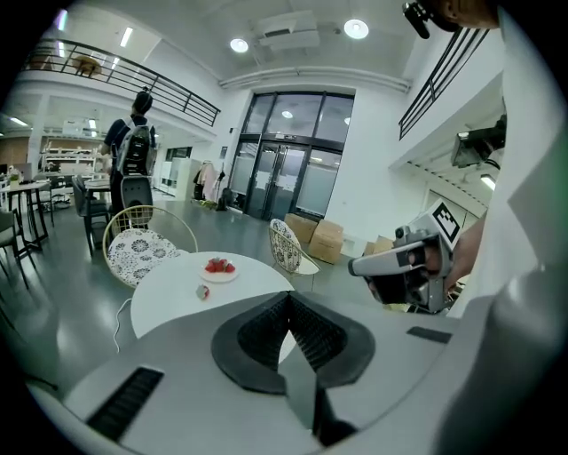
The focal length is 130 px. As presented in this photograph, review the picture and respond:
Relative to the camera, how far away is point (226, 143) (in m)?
3.61

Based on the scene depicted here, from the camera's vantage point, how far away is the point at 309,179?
3450 millimetres

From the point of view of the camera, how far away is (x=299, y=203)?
3.62 m

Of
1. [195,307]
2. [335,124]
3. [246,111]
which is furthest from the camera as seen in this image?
[246,111]

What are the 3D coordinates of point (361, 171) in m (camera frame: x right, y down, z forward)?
(1.788, -1.335, 2.761)

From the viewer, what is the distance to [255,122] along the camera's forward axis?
3621 millimetres

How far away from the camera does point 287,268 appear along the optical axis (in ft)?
3.04

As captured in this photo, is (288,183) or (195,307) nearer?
(195,307)

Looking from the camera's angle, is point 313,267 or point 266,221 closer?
point 313,267

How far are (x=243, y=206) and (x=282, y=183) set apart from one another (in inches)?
55.55

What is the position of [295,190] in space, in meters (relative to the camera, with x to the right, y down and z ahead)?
(0.270, -1.025, 3.590)

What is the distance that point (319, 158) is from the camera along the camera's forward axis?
10.759 ft

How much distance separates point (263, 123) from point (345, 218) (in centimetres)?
373.3

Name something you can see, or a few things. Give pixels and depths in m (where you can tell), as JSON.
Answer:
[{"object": "backpack", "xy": [136, 154]}, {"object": "strawberry", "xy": [202, 292], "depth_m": 0.306}]

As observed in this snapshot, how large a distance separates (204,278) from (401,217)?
12.252 feet

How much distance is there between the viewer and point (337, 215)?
3.11 m

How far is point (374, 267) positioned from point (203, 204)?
447.7 centimetres

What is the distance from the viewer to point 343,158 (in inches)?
112.94
